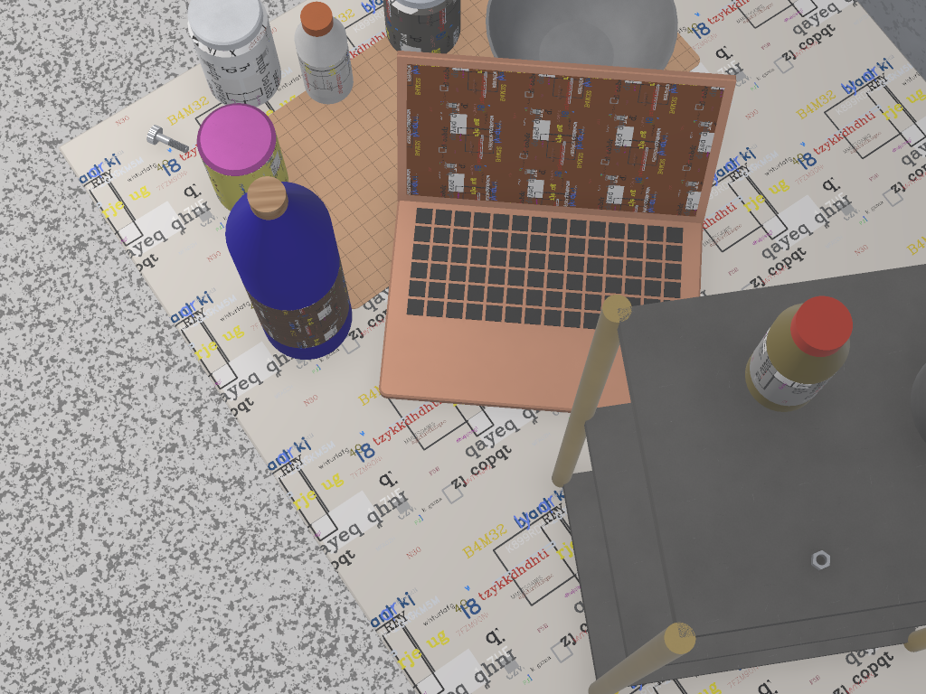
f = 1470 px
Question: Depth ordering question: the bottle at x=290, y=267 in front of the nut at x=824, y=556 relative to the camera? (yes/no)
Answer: No

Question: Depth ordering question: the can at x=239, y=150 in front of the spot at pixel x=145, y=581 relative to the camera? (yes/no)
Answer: Yes

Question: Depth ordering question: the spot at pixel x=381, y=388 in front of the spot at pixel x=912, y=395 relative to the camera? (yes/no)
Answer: No

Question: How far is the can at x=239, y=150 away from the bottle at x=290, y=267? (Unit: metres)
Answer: Close to 0.22 m.

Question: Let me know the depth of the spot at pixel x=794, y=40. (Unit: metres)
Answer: 1.52 m.

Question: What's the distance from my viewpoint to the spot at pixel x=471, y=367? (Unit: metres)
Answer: Approximately 1.40 m.

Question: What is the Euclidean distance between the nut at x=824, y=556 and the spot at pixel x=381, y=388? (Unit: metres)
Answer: 0.63 m

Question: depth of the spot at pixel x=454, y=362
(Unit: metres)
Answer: 1.40 m.

